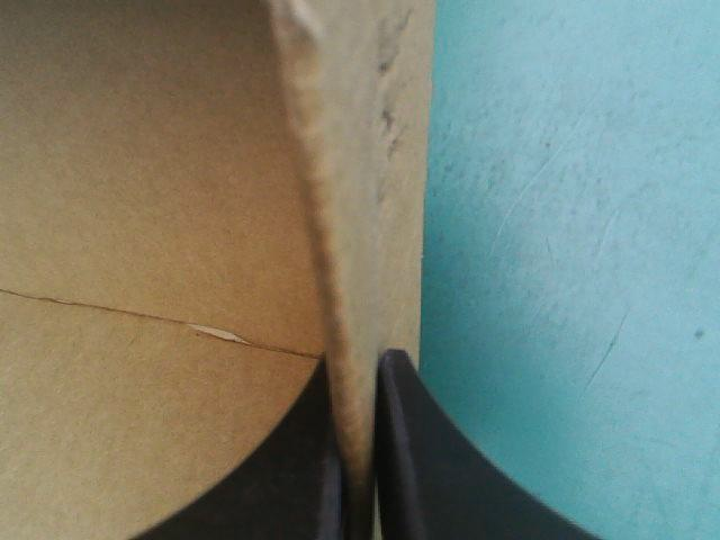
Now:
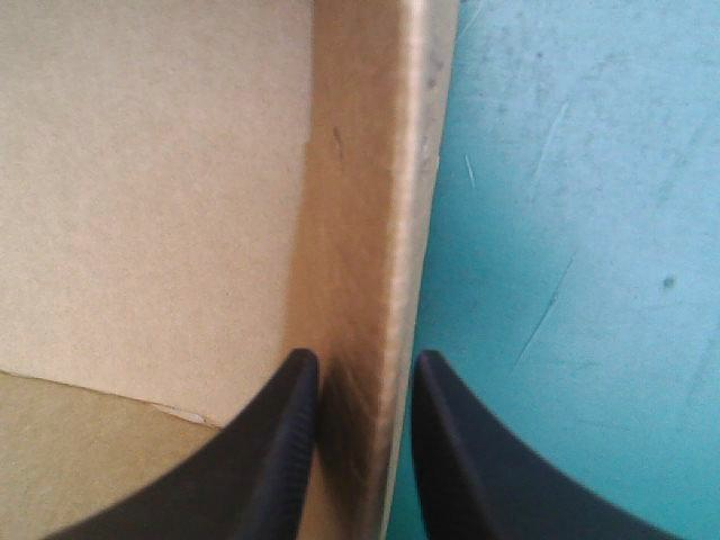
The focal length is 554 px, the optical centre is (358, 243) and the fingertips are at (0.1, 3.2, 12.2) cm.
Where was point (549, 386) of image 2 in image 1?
[612, 408]
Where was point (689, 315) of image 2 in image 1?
[716, 359]
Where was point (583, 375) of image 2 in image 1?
[637, 401]
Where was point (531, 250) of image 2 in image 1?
[596, 306]
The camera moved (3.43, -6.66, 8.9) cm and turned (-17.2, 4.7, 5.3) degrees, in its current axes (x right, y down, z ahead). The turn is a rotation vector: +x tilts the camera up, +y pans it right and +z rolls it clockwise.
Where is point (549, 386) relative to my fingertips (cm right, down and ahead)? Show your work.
Match in image 1: (612, 408)
Lens distortion: small
Corrected for the turn = (612, 408) rotated by (17.2, -4.7, -5.3) degrees = (557, 214)
Shift in y = 214 − 386 = -172 px
Pixels from centre = 214 − 243 = -29 px
Depth = (focal length × move down − pixels from centre × move ahead) ÷ shift = (554 × (-6.66) − (-29) × 8.9) ÷ (-172) = (-3689.64 − (-258.1)) ÷ (-172) = -3431.54 ÷ (-172) = 20.0 cm
Right of the camera = (x − centre x) × depth ÷ focal length = (549 − 358) × 20.0 ÷ 554 = 6.9 cm
Down from the camera = (y − centre y) × depth ÷ focal length = (386 − 243) × 20.0 ÷ 554 = 5.2 cm
Offset = (right, down, depth) − fingertips = (6.9, 5.2, 20.0) − (0.1, 3.2, 12.2) = (6.8, 2.0, 7.8) cm
Would closing now pinch that exact spot? no
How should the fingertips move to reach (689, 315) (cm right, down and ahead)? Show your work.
Match in image 1: (716, 359)
Lens distortion: small
Corrected for the turn = (716, 359) rotated by (17.2, -4.7, -5.3) degrees = (653, 160)
Shift in y = 160 − 315 = -155 px
Pixels from centre = 160 − 243 = -83 px
Depth = (focal length × move down − pixels from centre × move ahead) ÷ shift = (554 × (-6.66) − (-83) × 8.9) ÷ (-155) = (-3689.64 − (-738.7)) ÷ (-155) = -2950.94 ÷ (-155) = 19.0 cm
Right of the camera ≈ 11.2 cm
Down from the camera ≈ 2.4 cm
Offset = (right, down, depth) − fingertips = (11.2, 2.4, 19.0) − (0.1, 3.2, 12.2) = (11.1, -0.8, 6.8) cm
Would closing now pinch that exact spot? no
